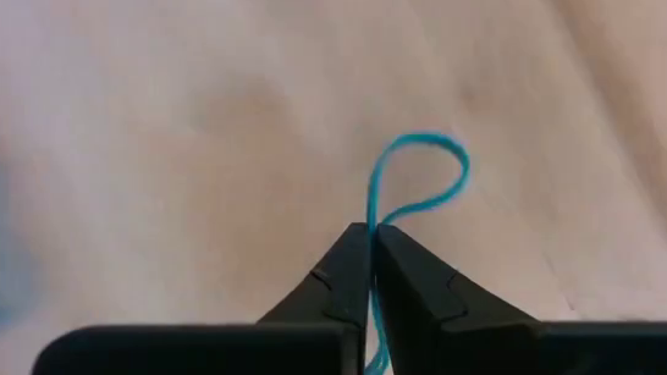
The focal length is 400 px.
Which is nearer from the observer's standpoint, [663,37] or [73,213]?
[663,37]

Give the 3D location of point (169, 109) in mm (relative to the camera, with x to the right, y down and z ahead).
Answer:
(-54, -26, 131)

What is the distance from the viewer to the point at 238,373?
0.120 feet

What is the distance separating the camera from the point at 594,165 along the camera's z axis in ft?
0.39

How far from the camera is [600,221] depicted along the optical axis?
4.69 inches

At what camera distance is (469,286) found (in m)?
0.07

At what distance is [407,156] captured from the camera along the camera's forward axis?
0.12 m

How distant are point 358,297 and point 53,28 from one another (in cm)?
13.9

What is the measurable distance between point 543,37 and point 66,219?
166 mm

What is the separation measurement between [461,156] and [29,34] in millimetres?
149

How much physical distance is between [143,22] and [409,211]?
106 millimetres

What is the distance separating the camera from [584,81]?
4.58 inches

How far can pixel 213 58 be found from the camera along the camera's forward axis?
0.421 ft

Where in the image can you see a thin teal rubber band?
(423, 171)

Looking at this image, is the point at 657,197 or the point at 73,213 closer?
the point at 657,197

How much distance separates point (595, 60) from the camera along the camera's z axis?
0.12 meters

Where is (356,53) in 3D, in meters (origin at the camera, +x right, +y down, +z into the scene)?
(0.007, -0.042, 0.123)
